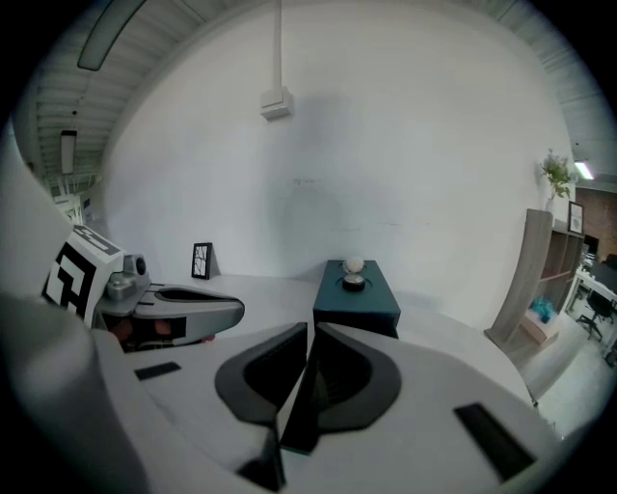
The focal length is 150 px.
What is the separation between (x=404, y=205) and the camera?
35.5 cm

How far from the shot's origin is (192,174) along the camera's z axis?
471 millimetres

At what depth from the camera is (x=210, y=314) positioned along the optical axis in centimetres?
10.7

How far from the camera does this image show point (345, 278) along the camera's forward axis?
296 millimetres

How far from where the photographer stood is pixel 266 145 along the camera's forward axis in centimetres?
38.6

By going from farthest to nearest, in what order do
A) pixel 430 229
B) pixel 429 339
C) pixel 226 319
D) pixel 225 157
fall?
pixel 225 157 → pixel 430 229 → pixel 429 339 → pixel 226 319

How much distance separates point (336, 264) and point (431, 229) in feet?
0.993

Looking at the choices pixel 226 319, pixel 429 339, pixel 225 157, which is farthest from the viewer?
pixel 225 157

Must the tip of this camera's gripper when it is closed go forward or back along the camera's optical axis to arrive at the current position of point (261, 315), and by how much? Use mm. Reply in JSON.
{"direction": "forward", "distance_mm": 213}

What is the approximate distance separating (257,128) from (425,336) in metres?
0.696

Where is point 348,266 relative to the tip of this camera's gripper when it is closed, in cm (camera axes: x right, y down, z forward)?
(10.4, -1.0, 24.6)

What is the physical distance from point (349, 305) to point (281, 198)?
0.348 metres

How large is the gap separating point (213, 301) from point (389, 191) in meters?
0.442

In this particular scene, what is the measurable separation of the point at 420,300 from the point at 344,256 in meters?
0.314

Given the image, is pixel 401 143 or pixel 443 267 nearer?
pixel 401 143

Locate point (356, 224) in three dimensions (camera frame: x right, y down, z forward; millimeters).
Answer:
(133, -71, 400)

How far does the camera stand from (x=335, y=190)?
38.7cm

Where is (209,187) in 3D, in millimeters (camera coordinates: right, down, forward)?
(-380, -236, 469)

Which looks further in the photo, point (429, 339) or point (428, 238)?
point (428, 238)

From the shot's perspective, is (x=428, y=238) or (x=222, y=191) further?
(x=222, y=191)

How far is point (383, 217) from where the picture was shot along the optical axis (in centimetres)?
37.8

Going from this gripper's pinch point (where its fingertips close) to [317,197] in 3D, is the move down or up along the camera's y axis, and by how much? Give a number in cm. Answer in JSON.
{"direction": "up", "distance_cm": 20.2}

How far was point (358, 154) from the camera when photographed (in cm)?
34.4

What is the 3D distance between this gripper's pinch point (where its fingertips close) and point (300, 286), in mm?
339

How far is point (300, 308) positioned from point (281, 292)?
93 mm

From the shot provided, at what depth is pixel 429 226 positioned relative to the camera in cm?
35.1

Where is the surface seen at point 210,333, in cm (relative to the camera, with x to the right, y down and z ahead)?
(-8.9, 7.6, 10.6)
